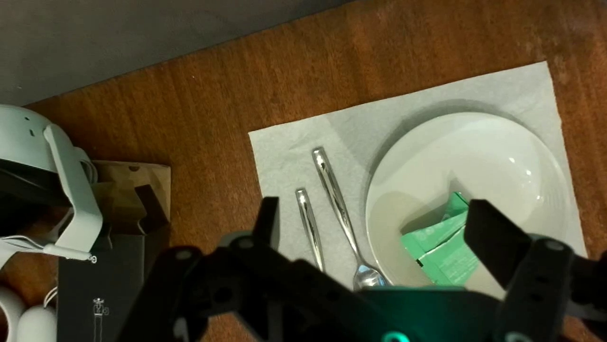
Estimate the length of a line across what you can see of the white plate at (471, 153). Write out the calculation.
Actual span ≈ 21.0 cm
Edges: (366, 223), (555, 159)
Apparent span = sqrt((555 - 366)^2 + (223 - 159)^2) = 200 px
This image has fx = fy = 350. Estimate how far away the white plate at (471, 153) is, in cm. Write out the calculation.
Distance from the camera = focal length * actual span / apparent span = 350 * 21.0 / 200 = 36.8 cm
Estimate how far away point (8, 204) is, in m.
0.328
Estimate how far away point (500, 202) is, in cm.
38.8
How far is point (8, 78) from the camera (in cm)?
117.3
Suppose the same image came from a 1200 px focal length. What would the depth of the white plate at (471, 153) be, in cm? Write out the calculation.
Distance from the camera = focal length * actual span / apparent span = 1200 * 21.0 / 200 = 126.0 cm
